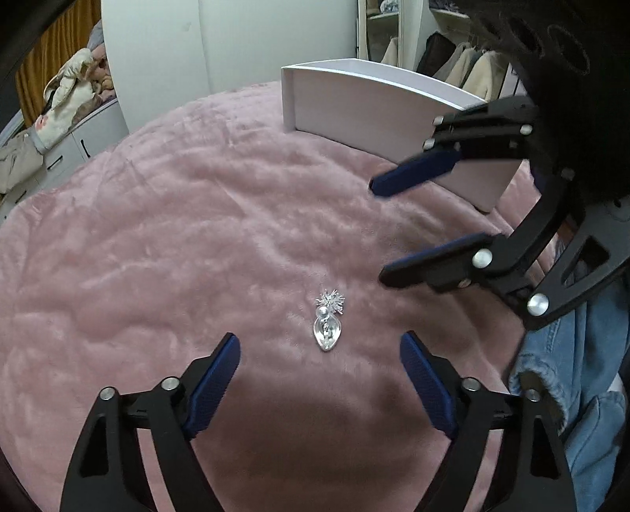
How far apart are the point at <340, 360> and the point at <169, 297> in real space, point to point (inches)? -> 5.3
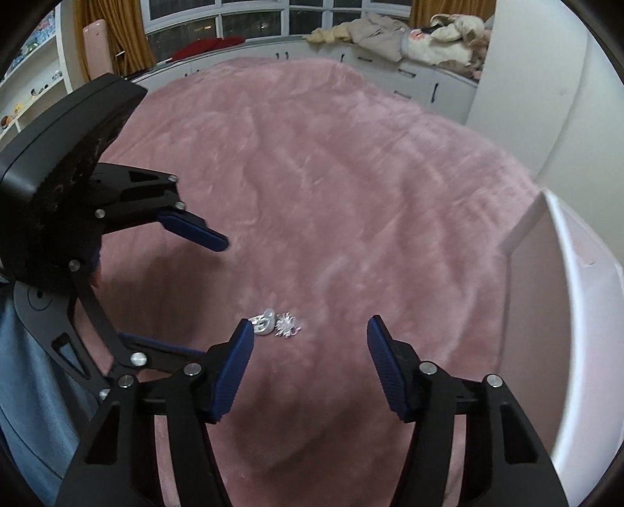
How far apart are the point at <499, 256> and the point at <339, 126> in real space, point to point (inches)? -> 11.8
